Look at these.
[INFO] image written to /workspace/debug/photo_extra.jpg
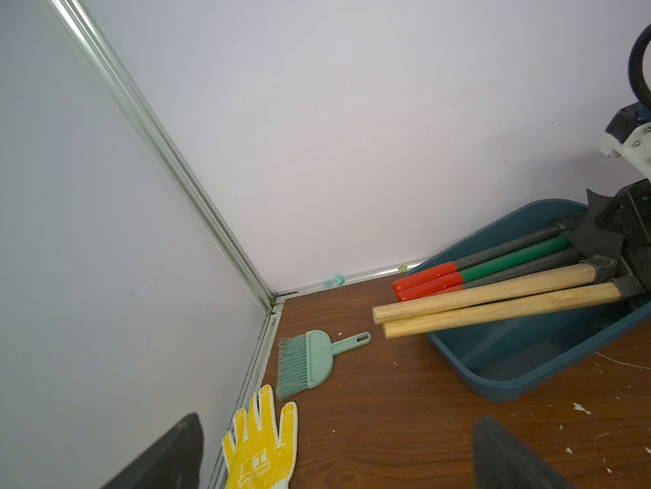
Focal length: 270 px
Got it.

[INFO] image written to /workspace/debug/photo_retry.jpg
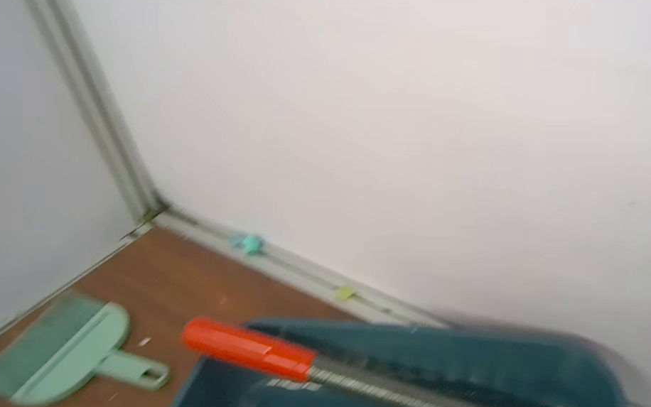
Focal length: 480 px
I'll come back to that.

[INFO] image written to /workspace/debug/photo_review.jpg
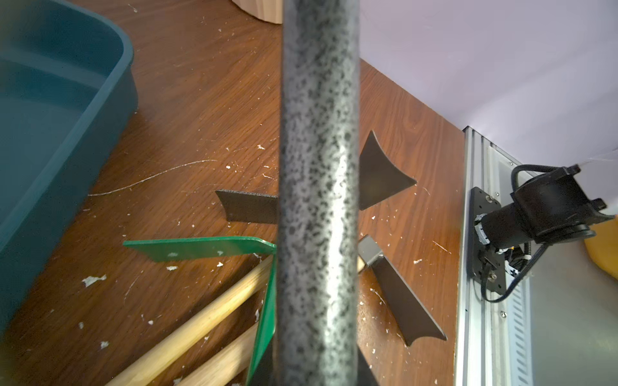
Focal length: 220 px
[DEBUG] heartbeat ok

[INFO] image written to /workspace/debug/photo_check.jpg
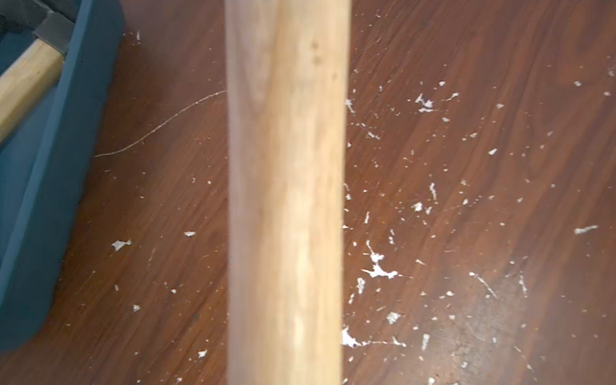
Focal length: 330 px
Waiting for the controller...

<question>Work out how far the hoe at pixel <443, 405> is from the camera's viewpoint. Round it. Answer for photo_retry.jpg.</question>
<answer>Around 37 cm.</answer>
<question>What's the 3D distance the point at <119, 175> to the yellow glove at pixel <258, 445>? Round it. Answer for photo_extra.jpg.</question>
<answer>Around 45 cm.</answer>
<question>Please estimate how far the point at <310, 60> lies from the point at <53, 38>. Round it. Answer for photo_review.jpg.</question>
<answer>Around 36 cm.</answer>
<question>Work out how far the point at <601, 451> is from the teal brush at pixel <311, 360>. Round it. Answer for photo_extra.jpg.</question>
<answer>Around 40 cm.</answer>
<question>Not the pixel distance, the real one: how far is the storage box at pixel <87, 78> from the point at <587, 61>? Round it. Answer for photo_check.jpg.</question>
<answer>Around 43 cm.</answer>
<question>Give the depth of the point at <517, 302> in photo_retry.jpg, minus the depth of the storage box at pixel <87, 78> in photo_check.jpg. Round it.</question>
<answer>16 cm.</answer>
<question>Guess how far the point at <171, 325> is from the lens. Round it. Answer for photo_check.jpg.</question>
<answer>Around 24 cm.</answer>
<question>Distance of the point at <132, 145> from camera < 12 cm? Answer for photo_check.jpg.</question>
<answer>No.</answer>
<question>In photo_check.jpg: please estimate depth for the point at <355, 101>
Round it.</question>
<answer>Around 31 cm.</answer>
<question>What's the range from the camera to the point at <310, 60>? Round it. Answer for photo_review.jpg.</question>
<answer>Around 5 cm.</answer>
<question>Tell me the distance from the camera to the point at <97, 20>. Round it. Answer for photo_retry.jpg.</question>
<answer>Around 62 cm.</answer>
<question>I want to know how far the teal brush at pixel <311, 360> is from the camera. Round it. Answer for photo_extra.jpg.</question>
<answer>Around 50 cm.</answer>
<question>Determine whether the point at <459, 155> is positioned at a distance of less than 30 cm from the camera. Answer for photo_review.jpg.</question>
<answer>No.</answer>
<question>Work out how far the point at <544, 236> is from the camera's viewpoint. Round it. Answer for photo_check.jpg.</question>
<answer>Around 28 cm.</answer>
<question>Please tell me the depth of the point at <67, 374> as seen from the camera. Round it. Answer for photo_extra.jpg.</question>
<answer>Around 32 cm.</answer>
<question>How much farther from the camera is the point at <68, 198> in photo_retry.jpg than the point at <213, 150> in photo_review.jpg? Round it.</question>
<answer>41 cm.</answer>
